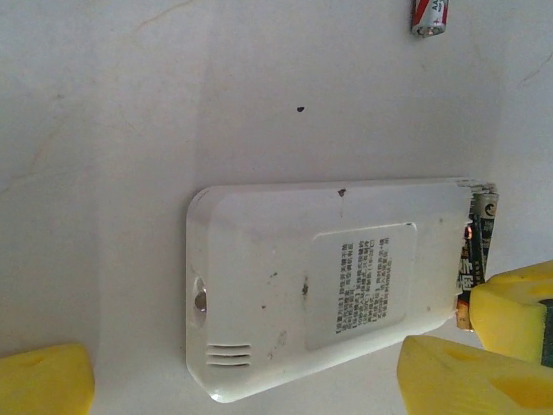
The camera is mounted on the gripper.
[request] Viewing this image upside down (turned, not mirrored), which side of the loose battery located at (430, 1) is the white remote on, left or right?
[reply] right
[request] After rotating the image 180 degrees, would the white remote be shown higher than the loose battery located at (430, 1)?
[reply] yes
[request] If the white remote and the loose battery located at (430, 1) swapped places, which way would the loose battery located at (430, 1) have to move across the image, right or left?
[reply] left
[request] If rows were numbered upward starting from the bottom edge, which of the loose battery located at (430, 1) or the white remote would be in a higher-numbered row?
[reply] the loose battery
